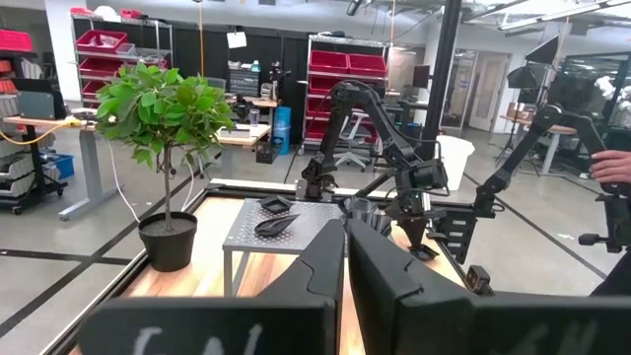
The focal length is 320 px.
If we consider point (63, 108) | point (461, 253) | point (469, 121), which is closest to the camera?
point (461, 253)

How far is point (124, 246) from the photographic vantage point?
226.9 centimetres

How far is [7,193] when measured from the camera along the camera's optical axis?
95.82 inches

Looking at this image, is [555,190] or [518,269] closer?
[518,269]

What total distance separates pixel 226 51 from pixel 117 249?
11.098 feet

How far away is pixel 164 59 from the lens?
14.676ft

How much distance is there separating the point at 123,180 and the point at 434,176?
135.28 inches

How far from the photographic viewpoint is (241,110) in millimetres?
2686

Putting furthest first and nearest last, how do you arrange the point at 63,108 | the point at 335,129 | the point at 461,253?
the point at 63,108
the point at 461,253
the point at 335,129

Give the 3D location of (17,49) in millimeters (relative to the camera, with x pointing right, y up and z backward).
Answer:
(-2170, 946, -2284)

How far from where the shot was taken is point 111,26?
13.191 feet

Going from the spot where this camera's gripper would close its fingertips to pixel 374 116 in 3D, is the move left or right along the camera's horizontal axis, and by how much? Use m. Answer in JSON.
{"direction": "right", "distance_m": 0.149}

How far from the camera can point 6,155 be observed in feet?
7.88

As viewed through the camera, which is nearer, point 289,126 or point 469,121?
point 289,126

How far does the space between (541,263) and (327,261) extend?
3.19 m

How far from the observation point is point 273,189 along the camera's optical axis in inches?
45.25

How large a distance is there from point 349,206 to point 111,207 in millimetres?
2826

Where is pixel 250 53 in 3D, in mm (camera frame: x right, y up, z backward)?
(-988, 1867, -4668)

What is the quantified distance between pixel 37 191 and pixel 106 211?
57.6cm

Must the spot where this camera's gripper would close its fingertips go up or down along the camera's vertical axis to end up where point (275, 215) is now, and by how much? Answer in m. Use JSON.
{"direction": "down", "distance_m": 0.055}

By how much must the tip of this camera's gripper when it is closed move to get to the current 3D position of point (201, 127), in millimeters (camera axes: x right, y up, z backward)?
(-216, 113, -452)

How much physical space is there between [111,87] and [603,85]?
5822 mm

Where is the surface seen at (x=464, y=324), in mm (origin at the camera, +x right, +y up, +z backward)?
(18, -18, -39)

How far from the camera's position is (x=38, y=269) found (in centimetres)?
195.2

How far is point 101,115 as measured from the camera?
516 mm

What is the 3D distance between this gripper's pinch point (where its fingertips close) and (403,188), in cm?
76.4

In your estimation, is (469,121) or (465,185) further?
(469,121)
